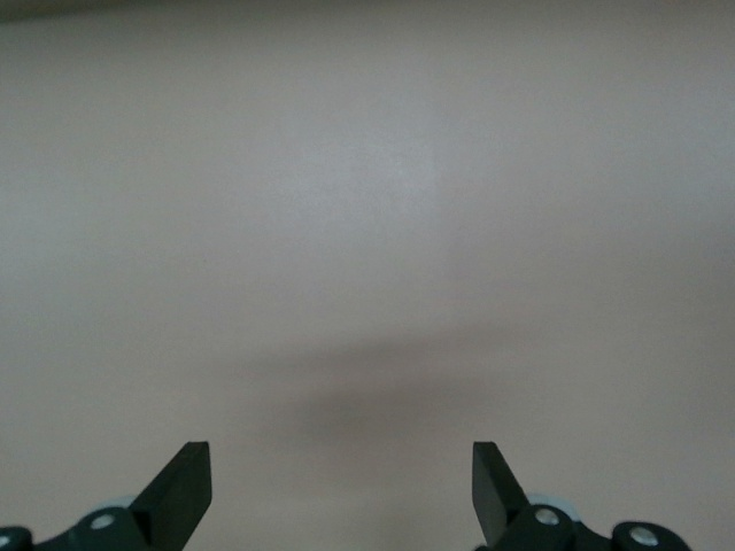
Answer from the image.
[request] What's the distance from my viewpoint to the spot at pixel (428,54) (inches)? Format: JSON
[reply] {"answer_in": 22.1}
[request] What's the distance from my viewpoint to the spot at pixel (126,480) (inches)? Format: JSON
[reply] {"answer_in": 24.3}
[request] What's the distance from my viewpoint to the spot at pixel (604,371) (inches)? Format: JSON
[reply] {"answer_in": 23.7}
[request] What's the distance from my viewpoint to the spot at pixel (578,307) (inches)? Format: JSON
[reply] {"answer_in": 23.4}
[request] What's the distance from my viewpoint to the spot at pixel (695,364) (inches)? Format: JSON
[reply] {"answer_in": 23.7}
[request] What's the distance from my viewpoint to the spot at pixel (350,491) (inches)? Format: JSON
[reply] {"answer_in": 24.4}
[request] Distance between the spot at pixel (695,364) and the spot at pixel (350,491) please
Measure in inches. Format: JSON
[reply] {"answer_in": 19.9}
